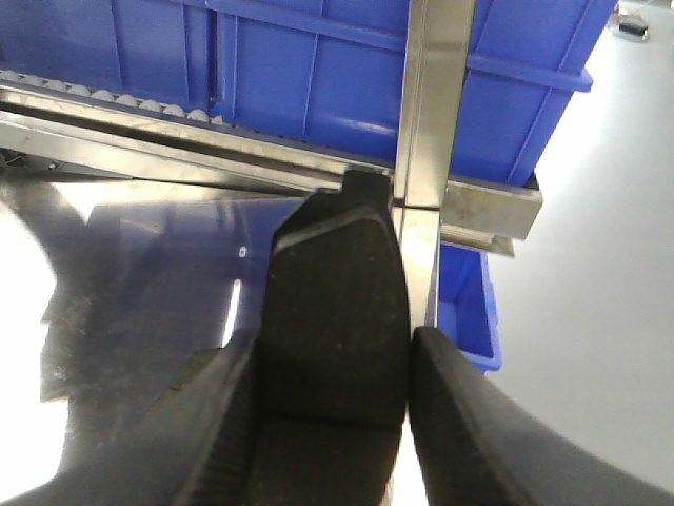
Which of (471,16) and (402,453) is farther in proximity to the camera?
(471,16)

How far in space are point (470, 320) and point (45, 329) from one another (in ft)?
3.06

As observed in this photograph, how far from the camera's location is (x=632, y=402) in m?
1.44

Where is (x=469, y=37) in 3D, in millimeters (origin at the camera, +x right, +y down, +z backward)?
(131, -198, -519)

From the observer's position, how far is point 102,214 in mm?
625

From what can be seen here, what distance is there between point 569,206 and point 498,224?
1.64m

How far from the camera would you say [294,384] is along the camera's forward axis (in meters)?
0.11

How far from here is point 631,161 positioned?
8.034 feet

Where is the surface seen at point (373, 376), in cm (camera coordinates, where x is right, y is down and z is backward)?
(0.8, 3.0, -11.2)

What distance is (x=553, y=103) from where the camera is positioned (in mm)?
648

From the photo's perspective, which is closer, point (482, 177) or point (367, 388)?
point (367, 388)

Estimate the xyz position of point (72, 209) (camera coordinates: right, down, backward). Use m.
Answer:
(-0.321, -0.034, -0.634)

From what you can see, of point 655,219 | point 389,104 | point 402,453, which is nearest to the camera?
point 402,453

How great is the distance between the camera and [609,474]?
6.6 centimetres

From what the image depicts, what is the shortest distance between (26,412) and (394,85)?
516mm

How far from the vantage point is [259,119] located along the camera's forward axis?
2.352 feet

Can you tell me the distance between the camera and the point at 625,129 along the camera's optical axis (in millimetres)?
2692

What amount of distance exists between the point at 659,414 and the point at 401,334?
1.62 meters

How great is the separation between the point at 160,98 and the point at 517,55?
497 millimetres

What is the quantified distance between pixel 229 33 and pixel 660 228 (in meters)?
2.01

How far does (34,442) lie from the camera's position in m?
0.39

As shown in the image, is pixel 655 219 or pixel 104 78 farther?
pixel 655 219

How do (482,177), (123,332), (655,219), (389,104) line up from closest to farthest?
1. (123,332)
2. (389,104)
3. (482,177)
4. (655,219)
